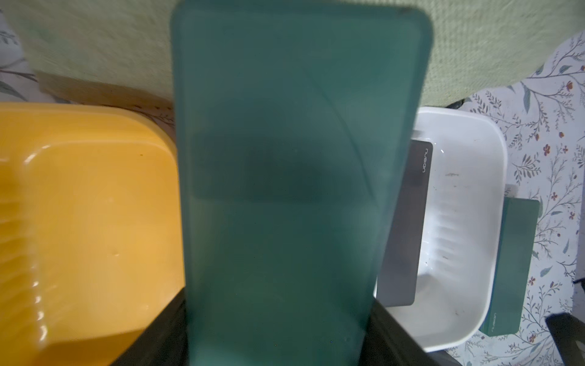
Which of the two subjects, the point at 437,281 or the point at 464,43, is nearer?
the point at 464,43

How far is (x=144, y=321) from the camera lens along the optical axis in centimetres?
21.7

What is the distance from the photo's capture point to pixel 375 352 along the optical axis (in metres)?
0.071

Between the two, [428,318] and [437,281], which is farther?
[437,281]

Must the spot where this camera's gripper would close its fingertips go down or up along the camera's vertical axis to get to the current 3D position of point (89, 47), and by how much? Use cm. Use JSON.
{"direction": "up", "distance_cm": 11.9}

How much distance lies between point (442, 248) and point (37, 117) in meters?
0.446

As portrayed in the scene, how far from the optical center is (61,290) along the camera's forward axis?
0.650 feet

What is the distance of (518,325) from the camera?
0.308 meters

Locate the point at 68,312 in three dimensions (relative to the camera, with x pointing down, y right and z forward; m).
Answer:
(0.122, -0.207, 0.201)

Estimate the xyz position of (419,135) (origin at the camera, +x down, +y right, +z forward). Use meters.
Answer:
(-0.051, 0.167, 0.240)

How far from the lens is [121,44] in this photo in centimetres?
10.3

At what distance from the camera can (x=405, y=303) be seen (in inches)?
9.87

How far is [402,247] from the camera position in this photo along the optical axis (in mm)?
242

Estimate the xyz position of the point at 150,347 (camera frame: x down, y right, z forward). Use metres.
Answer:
(0.048, -0.039, 0.062)

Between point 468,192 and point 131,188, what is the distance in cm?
39.6

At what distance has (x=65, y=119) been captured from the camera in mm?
153

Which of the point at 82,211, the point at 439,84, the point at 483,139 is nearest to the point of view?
the point at 439,84

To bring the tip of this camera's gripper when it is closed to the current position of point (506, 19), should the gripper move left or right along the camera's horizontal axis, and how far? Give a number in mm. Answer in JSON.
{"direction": "right", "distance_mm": 104}

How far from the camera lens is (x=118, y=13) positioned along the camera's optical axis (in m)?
0.086

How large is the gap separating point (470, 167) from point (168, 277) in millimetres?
379

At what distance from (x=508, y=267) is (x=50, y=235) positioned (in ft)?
1.830

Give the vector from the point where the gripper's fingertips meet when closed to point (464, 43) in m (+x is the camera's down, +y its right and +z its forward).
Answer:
(-0.117, 0.096, 0.010)

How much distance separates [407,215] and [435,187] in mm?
75

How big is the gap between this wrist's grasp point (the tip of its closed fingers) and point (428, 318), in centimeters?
28.2

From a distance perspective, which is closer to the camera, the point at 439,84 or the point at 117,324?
the point at 439,84

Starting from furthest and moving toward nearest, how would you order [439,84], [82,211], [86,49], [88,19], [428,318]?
[428,318] → [82,211] → [439,84] → [86,49] → [88,19]
